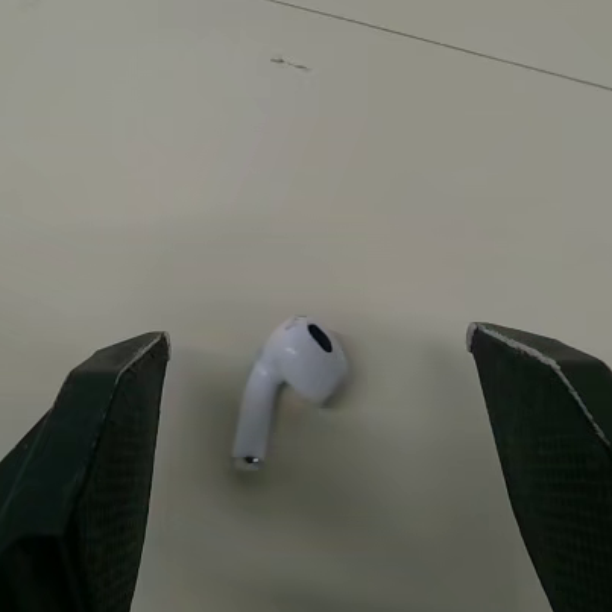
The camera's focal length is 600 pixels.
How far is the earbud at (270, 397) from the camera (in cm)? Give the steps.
Physical span ≈ 2.6 cm
Edges: (234, 434), (334, 334)
Span in pixels = √((334 - 234)² + (434 - 334)²) = 141 px
Depth = focal length × physical span / span in pixels = 600 × 2.6 / 141 = 11.1 cm
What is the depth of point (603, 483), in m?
0.06
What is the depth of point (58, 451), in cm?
6.4
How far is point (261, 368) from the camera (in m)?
0.11
